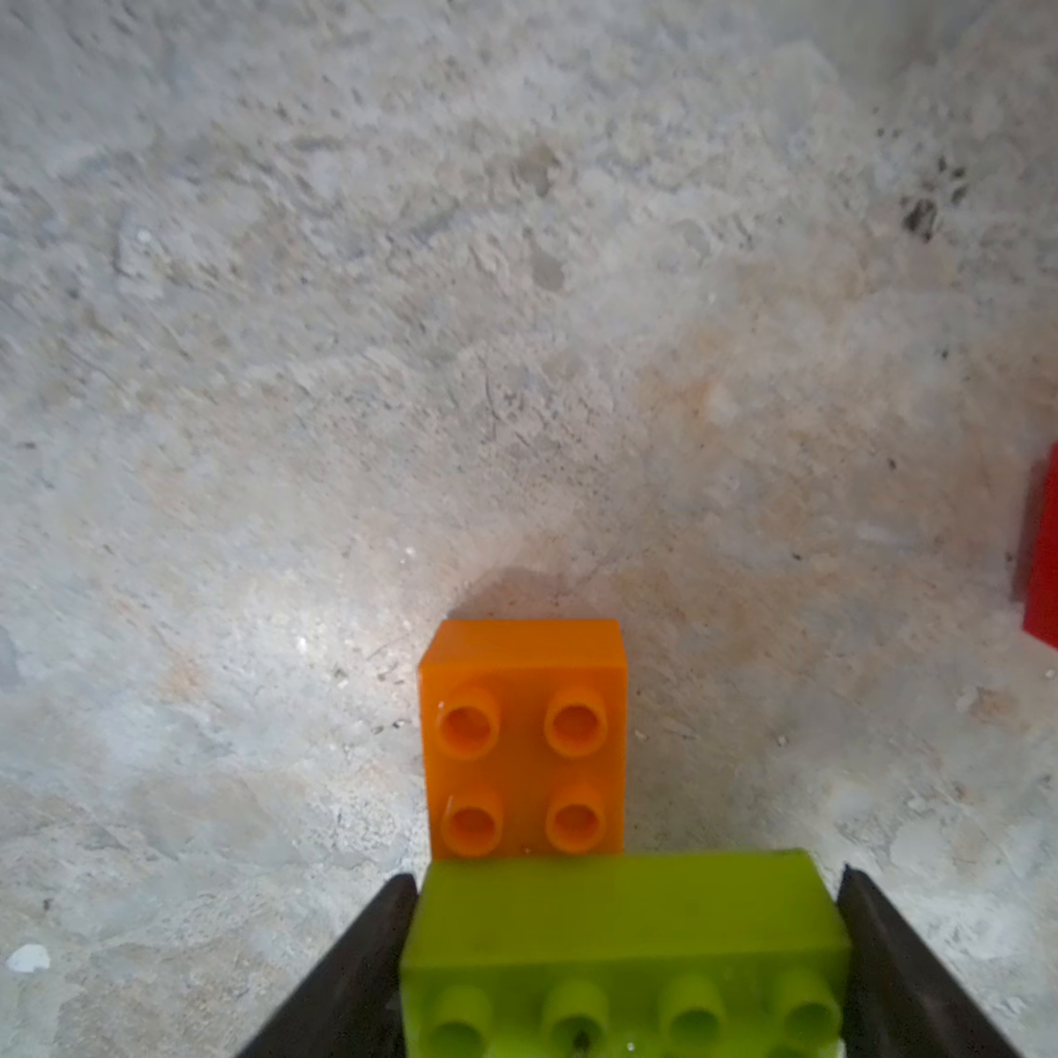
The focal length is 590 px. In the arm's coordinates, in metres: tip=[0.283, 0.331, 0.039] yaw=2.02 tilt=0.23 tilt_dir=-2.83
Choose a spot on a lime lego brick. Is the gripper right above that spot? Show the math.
Lime lego brick: at (620, 954)
Where the gripper would land: (621, 898)
Gap right in the picture ≈ -0.001 m
Gap up in the picture ≈ 0.008 m (measured in the arm's xy plane; from this camera angle, the point appears below the landing spot)
Picture right, in the arm's axes = (cos(yaw), sin(yaw)) = (cos(2.02), sin(2.02)) = (-0.434, 0.901)
Picture up, in the arm's axes = (-sin(yaw), cos(yaw)) = (-0.901, -0.434)
Move = gap right * picture right + gap up * picture up = -0.001 * (-0.434, 0.901) + 0.008 * (-0.901, -0.434) = (-0.007, -0.004) m
New position = tip + move = (0.283, 0.331) + (-0.007, -0.004) = (0.276, 0.327) m
Distance to move = sqrt((-0.007)^2 + (-0.004)^2) = 0.008 m
Lined up (within 0.02 m)? 0.008 < 0.02, so yes
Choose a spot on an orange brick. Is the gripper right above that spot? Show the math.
Orange brick: at (524, 733)
Where the gripper would land: (621, 898)
Gap right in the picture ≈ -0.015 m
Gap up in the picture ≈ 0.027 m
Picture right, in the arm's axes = (cos(yaw), sin(yaw)) = (cos(2.02), sin(2.02)) = (-0.434, 0.901)
Picture up, in the arm's axes = (-sin(yaw), cos(yaw)) = (-0.901, -0.434)
Move = gap right * picture right + gap up * picture up = -0.015 * (-0.434, 0.901) + 0.027 * (-0.901, -0.434) = (-0.018, -0.025) m
New position = tip + move = (0.283, 0.331) + (-0.018, -0.025) = (0.265, 0.306) m
Distance to move = sqrt((-0.018)^2 + (-0.025)^2) = 0.031 m
Lined up (within 0.02 m)? 0.031 >= 0.02, so no
